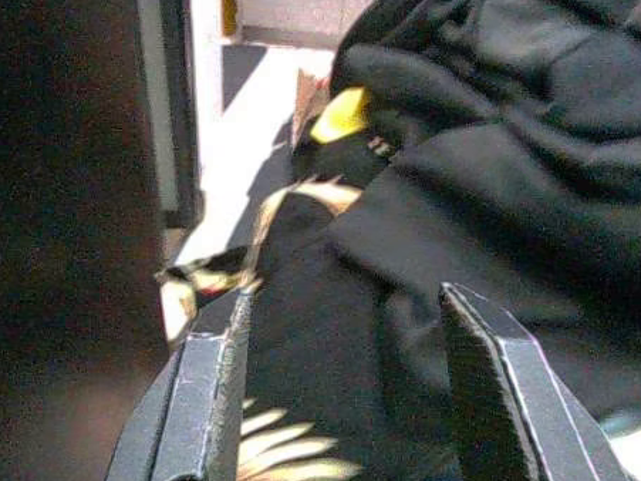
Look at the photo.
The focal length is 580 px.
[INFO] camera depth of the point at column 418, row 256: 9.9 inches
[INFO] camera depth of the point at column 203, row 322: 3.8 inches
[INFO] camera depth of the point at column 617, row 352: 8.8 inches
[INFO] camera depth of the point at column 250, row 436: 9.6 inches
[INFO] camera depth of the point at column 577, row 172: 9.2 inches
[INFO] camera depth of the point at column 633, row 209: 8.8 inches
